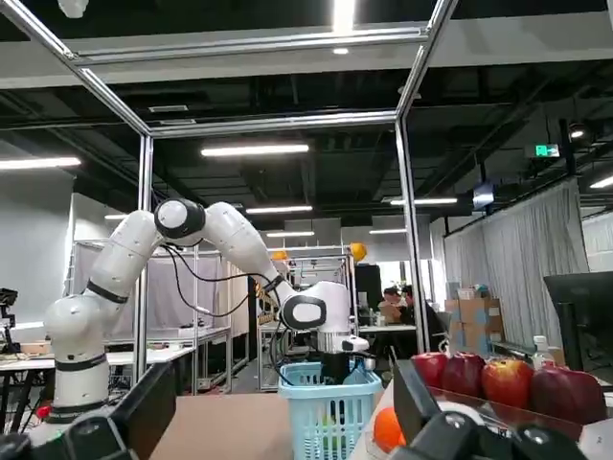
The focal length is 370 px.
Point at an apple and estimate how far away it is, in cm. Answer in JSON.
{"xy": [463, 369], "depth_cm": 58.5}
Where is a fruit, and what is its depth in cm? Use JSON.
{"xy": [569, 395], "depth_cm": 43.9}
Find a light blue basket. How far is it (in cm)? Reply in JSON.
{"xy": [329, 414], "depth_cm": 78.1}
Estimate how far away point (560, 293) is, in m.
1.144
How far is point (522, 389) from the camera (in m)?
0.491
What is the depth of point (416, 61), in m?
1.295
